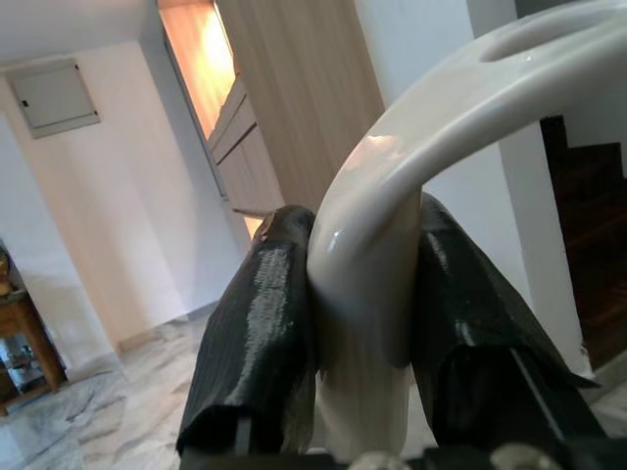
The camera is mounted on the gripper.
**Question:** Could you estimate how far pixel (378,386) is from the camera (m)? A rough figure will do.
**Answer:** Maybe 0.08 meters.

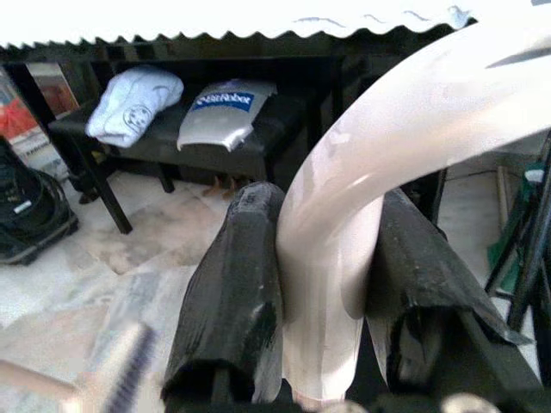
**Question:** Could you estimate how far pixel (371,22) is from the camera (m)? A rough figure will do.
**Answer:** Maybe 0.54 meters.

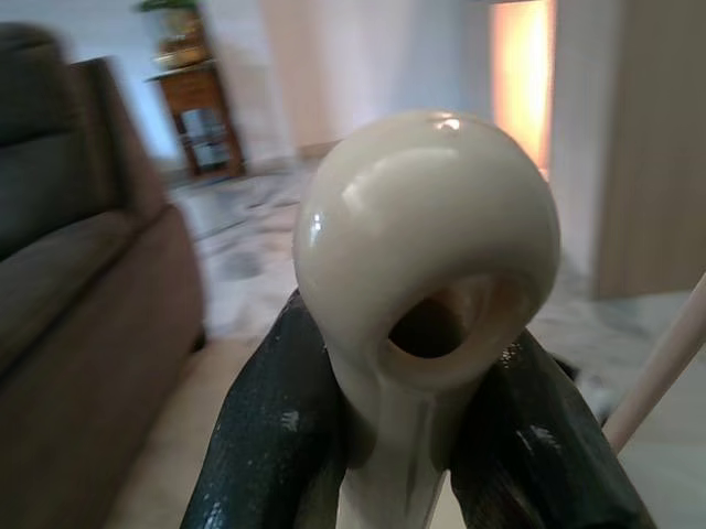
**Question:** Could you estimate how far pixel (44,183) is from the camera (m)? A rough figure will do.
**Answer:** Maybe 0.87 meters.

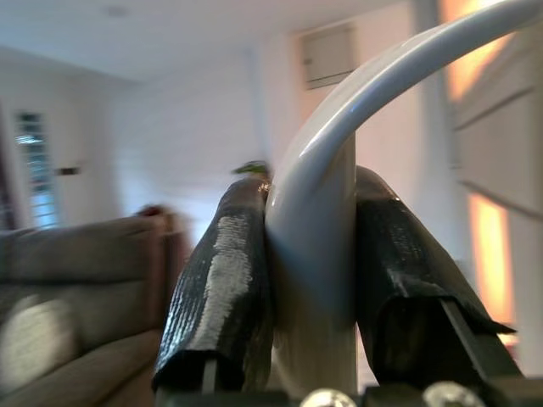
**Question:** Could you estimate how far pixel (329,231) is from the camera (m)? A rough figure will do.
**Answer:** Maybe 0.06 meters.

